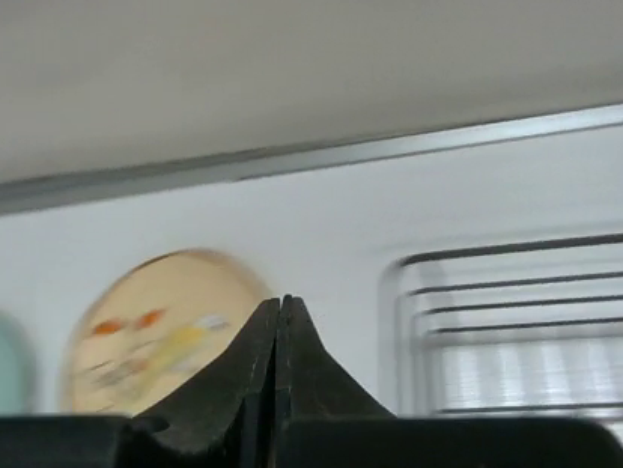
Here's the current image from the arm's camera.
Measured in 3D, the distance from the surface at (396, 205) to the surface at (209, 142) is 0.210 m.
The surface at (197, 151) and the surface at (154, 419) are 0.578 m apart.
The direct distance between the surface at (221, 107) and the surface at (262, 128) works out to 0.048 m.
